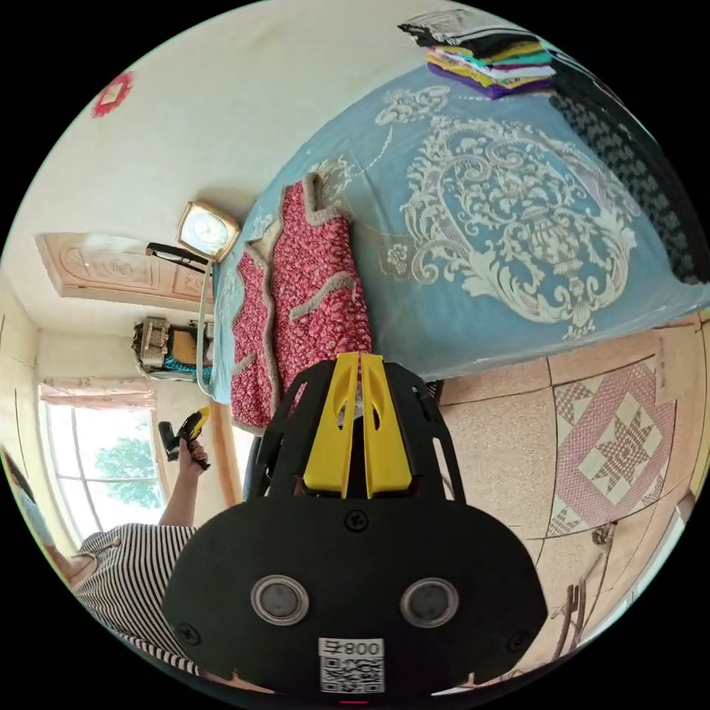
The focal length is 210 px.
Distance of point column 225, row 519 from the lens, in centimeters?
Approximately 4.1 cm
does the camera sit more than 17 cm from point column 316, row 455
No
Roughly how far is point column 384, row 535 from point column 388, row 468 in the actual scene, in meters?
Approximately 0.024 m
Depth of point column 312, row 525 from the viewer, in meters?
Approximately 0.043 m
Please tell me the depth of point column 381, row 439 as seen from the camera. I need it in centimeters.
Approximately 7.2 cm
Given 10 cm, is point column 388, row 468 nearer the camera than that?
Yes
